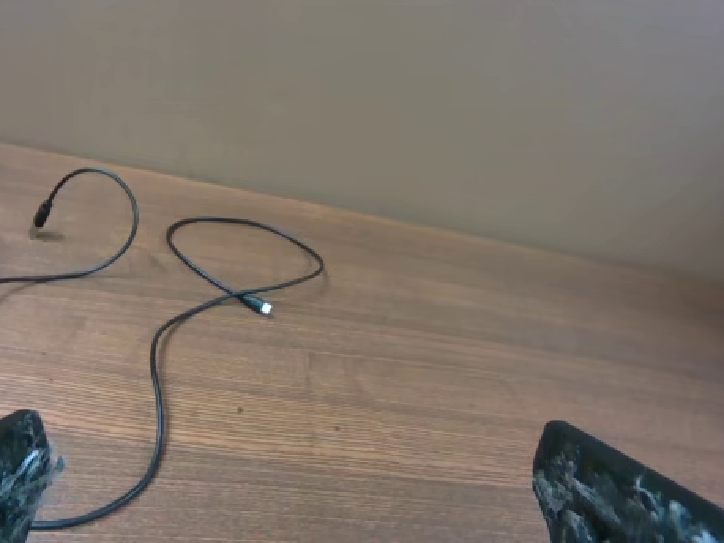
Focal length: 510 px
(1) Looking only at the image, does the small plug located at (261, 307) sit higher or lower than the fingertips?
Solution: In the image, the small plug located at (261, 307) appears higher than the fingertips.
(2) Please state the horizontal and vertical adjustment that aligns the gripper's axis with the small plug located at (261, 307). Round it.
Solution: The gripper should go 3 cm to the left and 15 cm down.
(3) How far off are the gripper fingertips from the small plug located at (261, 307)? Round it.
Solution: 33 cm in a straight line.
